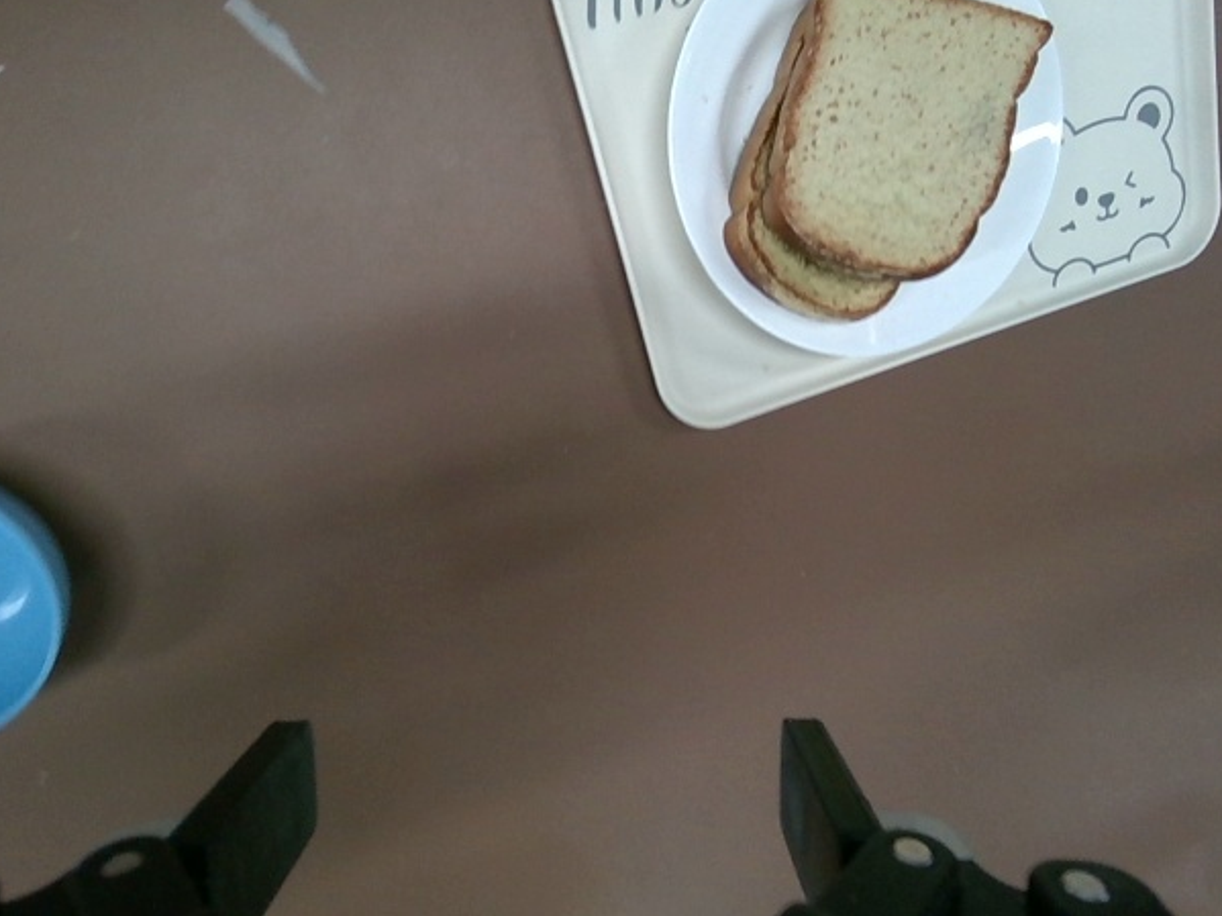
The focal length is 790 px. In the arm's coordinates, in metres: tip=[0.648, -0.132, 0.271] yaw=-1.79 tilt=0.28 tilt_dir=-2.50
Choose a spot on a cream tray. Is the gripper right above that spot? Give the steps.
Cream tray: pixel (715, 378)
Going straight down, the gripper lands at: (470, 422)
Offset right in the picture ~ 0.138 m
Offset up in the picture ~ 0.015 m
Picture right, in the arm's axes = (cos(yaw), sin(yaw)) = (cos(-1.79), sin(-1.79)) = (-0.217, -0.976)
Picture up, in the arm's axes = (-sin(yaw), cos(yaw)) = (0.976, -0.217)
Move = offset right * picture right + offset up * picture up = 0.138 * (-0.217, -0.976) + 0.015 * (0.976, -0.217) = (-0.015, -0.138) m
Goal = tip + move = (0.648, -0.132) + (-0.015, -0.138) = (0.633, -0.270) m
Length of the move = sqrt((-0.015)**2 + (-0.138)**2) = 0.139 m
Lined up (within 0.02 m)? 0.139 >= 0.02, so no
